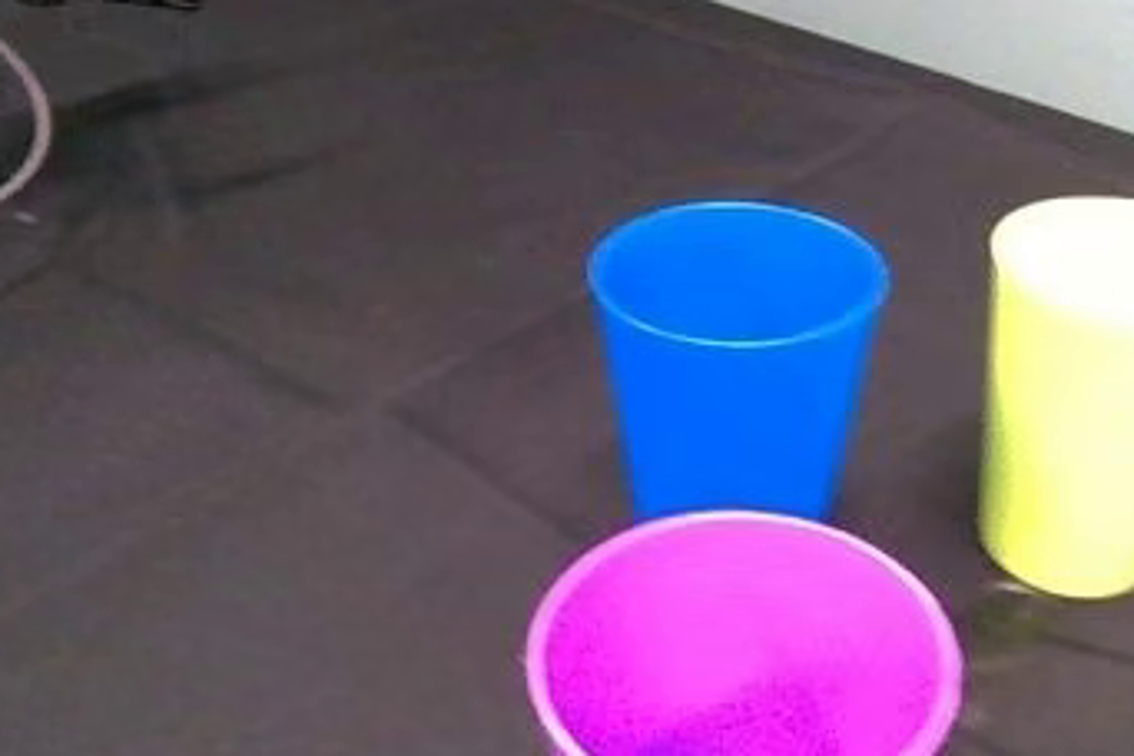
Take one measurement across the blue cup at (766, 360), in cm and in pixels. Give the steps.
Real size ≈ 5.8 cm
Edge pixels: (603, 358), (868, 362)
Apparent size = √((868 − 603)² + (362 − 358)²) = 265 px
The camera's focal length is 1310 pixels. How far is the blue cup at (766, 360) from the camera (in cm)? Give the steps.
Depth = focal length × real size / apparent size = 1310 × 5.8 / 265 = 28.7 cm
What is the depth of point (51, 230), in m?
0.47
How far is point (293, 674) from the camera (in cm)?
30.0
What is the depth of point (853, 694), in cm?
22.1
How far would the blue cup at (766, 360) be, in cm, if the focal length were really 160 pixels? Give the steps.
Depth = focal length × real size / apparent size = 160 × 5.8 / 265 = 3.5 cm
